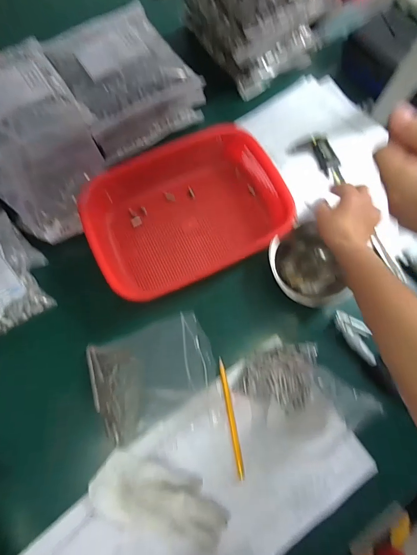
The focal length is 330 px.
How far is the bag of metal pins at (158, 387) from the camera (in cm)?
47.4
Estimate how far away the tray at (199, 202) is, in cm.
51.4
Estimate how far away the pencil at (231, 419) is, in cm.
45.8
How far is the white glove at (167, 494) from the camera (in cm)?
42.0
